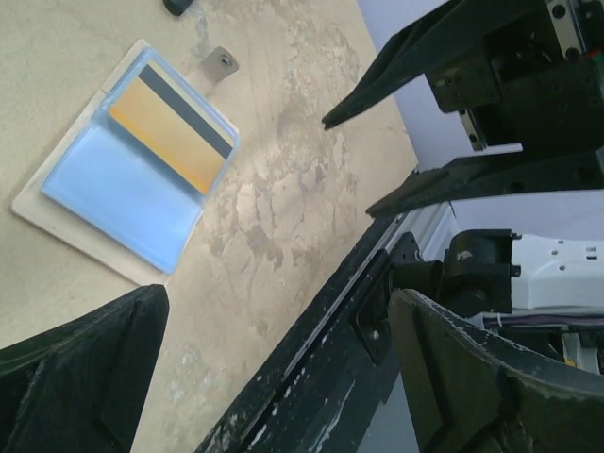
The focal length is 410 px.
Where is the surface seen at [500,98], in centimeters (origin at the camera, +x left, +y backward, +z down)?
(-10.6, -21.8, -6.8)

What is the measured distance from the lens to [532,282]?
0.39m

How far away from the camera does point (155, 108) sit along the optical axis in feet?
0.91

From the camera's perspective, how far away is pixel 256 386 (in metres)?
0.33

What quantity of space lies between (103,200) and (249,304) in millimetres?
146

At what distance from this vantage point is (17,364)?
2.96 inches

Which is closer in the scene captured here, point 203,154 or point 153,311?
point 153,311

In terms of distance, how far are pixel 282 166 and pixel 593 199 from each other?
0.51 meters

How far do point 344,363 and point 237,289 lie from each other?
158mm

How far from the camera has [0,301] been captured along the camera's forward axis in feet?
0.68

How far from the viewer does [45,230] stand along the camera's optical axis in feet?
0.75

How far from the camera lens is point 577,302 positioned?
0.39 metres

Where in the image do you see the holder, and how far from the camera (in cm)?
(119, 193), 25.4 cm

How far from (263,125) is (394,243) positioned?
0.843 feet

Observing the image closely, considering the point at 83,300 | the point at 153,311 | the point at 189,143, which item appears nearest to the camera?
the point at 153,311

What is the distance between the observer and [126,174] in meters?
0.26

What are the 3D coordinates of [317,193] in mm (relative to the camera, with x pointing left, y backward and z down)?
(-17, -441, -35)

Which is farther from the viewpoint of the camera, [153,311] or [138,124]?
[138,124]
